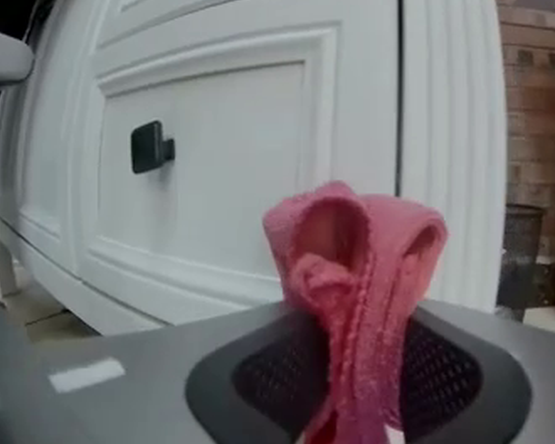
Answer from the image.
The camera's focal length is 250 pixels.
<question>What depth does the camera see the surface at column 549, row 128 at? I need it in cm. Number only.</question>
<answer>34.2</answer>
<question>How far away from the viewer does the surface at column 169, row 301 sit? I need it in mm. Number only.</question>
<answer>188</answer>
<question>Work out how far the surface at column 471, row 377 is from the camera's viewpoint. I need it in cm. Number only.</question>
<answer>5.2</answer>
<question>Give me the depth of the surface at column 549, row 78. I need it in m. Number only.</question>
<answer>0.312</answer>
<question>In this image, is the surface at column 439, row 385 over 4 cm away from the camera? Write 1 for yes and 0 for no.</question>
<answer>1</answer>
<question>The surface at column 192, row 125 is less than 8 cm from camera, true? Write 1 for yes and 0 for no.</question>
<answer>0</answer>
